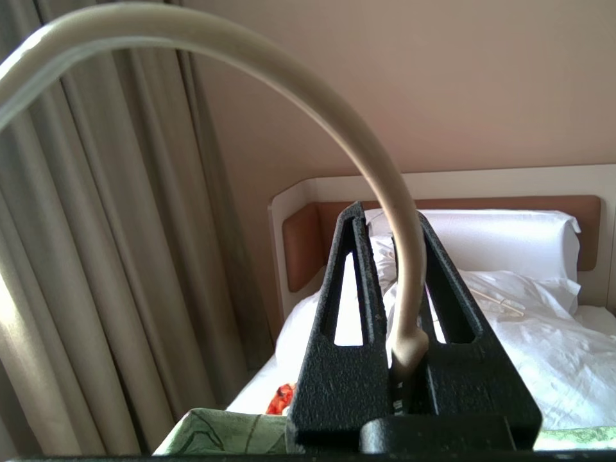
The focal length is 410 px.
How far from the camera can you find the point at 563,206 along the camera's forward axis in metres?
1.365

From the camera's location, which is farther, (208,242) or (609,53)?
(208,242)

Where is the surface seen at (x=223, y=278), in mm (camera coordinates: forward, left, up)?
(2118, 417, -235)

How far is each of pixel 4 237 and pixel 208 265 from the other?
83.8 centimetres

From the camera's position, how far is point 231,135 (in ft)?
6.522

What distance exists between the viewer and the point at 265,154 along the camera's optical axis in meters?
1.941

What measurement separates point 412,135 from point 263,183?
0.762m

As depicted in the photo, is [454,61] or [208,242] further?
[208,242]

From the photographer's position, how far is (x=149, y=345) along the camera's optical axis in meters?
1.753

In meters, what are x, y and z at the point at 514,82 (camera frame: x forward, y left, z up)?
(1.386, -0.730, 0.526)

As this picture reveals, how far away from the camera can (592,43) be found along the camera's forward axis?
1266mm

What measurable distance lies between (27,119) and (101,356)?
2.760 feet

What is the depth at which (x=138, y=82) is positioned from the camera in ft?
5.822

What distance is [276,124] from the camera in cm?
186.7

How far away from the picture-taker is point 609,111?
4.273ft

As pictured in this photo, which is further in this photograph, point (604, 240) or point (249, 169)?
point (249, 169)

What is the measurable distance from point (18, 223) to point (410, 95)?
1.416 m

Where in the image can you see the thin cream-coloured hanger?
[298,71]
